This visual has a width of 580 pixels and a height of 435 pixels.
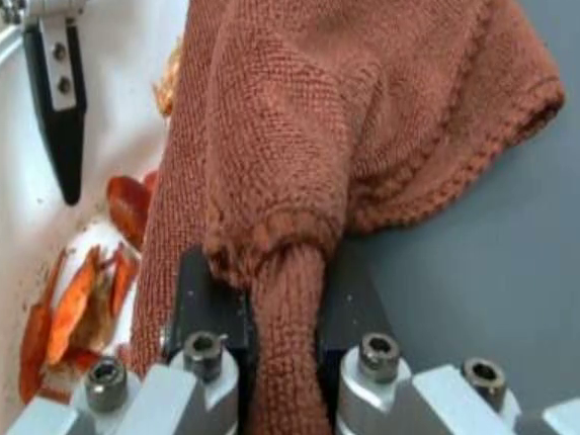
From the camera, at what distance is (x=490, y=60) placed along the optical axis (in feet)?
0.576

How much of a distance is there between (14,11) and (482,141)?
0.181 meters

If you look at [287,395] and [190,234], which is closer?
[287,395]

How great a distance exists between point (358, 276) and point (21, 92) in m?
0.178

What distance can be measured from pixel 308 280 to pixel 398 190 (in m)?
0.064

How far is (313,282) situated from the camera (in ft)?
0.352

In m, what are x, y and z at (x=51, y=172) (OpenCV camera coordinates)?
(-0.115, -0.016, 0.223)

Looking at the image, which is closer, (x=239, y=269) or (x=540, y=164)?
(x=239, y=269)

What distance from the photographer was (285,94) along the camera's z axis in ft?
0.408

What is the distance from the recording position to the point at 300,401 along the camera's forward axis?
0.314 feet

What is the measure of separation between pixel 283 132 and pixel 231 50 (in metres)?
0.027

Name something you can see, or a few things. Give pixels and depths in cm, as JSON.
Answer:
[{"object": "towel", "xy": [342, 58], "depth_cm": 14.5}]

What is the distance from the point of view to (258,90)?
0.124 metres

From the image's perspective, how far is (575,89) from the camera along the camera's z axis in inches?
7.41

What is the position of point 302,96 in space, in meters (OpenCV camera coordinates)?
(0.003, -0.023, 0.126)

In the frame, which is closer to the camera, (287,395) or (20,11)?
(287,395)

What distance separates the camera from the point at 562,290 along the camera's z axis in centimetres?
15.5

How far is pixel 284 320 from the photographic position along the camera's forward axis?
0.333 ft
